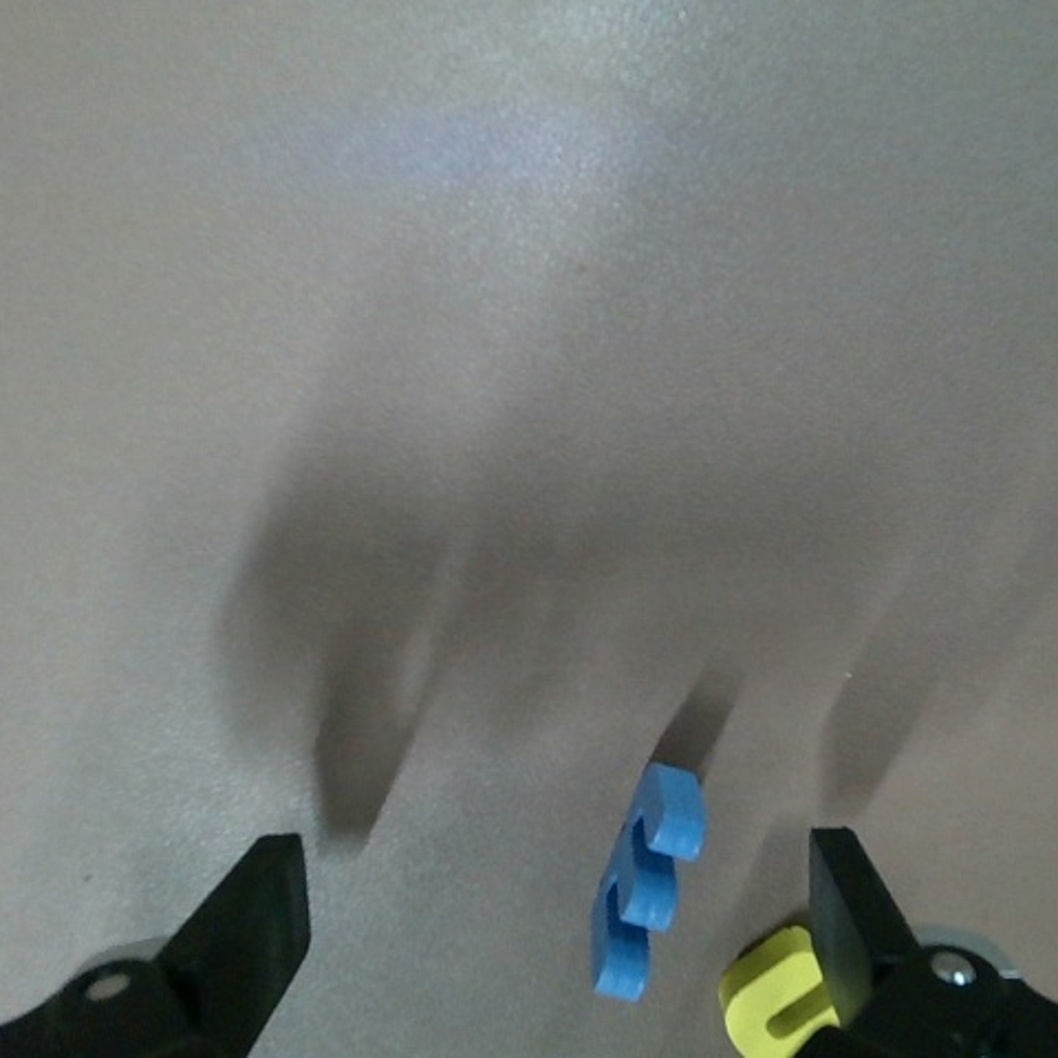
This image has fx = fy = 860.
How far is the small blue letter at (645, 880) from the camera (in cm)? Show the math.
Physical size ≈ 4.0 cm
Edges: (602, 994), (688, 770)
Size in the image = √((688 − 602)² + (994 − 770)²) = 240 px
Distance from the camera = focal length × physical size ÷ size in the image = 860 × 4.0 ÷ 240 = 14.3 cm
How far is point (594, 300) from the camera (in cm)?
14.2
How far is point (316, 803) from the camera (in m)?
0.157
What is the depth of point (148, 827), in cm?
15.6
